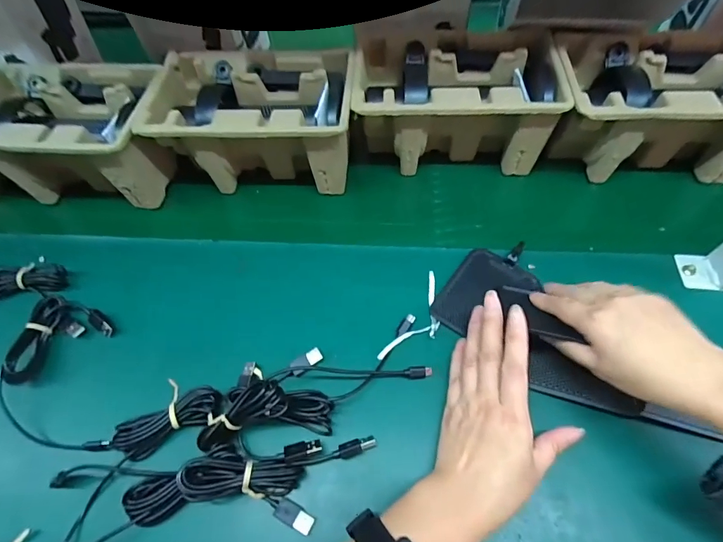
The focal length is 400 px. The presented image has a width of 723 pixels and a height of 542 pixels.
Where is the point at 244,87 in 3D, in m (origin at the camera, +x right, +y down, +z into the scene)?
(-0.137, -0.216, 0.470)

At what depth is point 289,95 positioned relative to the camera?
48.6 centimetres

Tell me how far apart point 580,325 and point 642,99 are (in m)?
0.278

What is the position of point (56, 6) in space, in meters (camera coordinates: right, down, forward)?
(-0.401, -0.347, 0.525)

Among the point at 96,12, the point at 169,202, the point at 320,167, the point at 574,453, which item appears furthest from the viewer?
the point at 96,12

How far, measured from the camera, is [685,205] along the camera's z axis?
18.36 inches

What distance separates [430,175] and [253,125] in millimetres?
222

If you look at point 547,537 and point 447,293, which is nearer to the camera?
point 547,537

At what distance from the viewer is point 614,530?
1.006ft

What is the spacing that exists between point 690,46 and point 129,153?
0.641 meters

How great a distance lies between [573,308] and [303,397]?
8.97 inches

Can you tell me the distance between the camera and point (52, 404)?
1.243ft

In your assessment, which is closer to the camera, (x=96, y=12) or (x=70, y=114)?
(x=70, y=114)

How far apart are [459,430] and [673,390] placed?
14.5 cm

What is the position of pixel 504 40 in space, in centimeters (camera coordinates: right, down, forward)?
(16.8, -27.3, 47.3)

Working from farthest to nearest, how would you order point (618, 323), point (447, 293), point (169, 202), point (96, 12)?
point (96, 12) → point (169, 202) → point (447, 293) → point (618, 323)

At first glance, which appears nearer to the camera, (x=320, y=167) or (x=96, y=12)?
(x=320, y=167)

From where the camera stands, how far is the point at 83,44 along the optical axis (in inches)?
22.21

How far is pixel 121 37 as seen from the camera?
0.748 m

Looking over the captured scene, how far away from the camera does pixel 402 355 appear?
373 mm

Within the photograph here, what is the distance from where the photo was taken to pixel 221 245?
0.447 m

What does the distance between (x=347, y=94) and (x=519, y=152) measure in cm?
20.8

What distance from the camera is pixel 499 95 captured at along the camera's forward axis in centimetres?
41.7
